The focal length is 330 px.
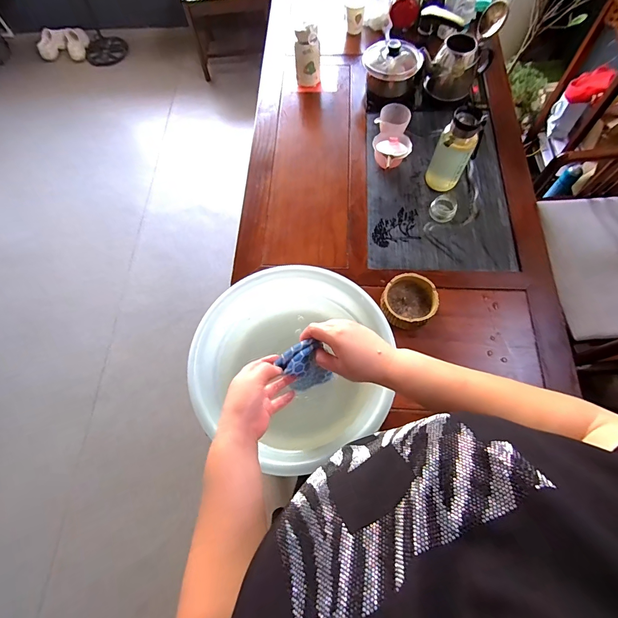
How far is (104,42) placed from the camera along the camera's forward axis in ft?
6.890

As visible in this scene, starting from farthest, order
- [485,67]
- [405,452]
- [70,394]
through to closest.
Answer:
[70,394] → [485,67] → [405,452]

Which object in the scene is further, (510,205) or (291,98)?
(291,98)

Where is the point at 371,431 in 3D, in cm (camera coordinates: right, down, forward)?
(10.0, 19.6, 53.7)

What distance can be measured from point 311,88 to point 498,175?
61.4 centimetres

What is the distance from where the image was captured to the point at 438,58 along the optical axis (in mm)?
916

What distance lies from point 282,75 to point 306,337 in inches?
38.94

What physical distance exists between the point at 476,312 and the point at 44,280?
189.2cm

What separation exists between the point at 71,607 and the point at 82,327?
1068 mm

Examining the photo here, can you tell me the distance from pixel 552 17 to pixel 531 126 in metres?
0.416

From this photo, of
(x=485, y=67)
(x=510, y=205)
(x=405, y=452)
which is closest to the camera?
(x=405, y=452)

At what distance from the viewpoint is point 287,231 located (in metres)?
0.875

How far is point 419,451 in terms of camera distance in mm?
281

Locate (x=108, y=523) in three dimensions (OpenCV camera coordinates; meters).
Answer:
(-0.779, 0.831, 1.295)

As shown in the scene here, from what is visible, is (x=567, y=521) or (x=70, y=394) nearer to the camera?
(x=567, y=521)

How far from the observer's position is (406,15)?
1055 mm

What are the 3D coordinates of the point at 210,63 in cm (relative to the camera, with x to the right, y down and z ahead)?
(-57.9, -143.6, 195.4)

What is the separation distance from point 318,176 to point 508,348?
2.120 feet

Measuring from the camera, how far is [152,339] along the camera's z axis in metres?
1.498

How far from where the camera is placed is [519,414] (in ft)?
1.201

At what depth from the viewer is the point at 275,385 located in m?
0.512

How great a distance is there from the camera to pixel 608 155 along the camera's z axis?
1.005m

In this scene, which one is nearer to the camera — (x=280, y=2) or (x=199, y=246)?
(x=280, y=2)
